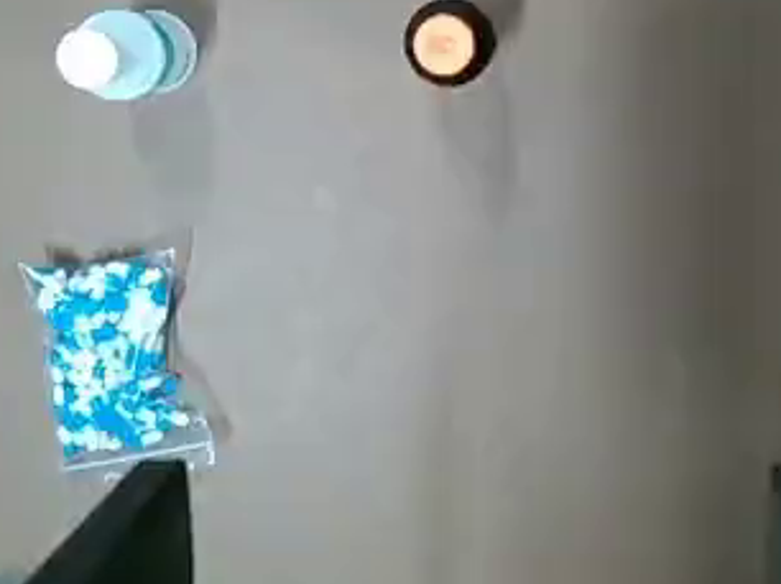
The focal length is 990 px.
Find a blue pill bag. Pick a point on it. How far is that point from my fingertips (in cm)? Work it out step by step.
Where the fingertips would meet: pixel (485, 480), depth ≈ 15.6 cm
Blue pill bag: pixel (113, 355), depth ≈ 57.7 cm
Forward = object depth - fingertip depth = 57.7 - 15.6 = 42.1 cm
Right of the fingertips ≈ -24.0 cm
Down from the fingertips ≈ 6.4 cm
Straight-line distance = √(forward² + right² + down²) = √(42.1² + (-24.0)² + 6.4²) = 48.9 cm
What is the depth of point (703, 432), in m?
0.604
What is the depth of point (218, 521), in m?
0.604
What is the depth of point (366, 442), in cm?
59.9
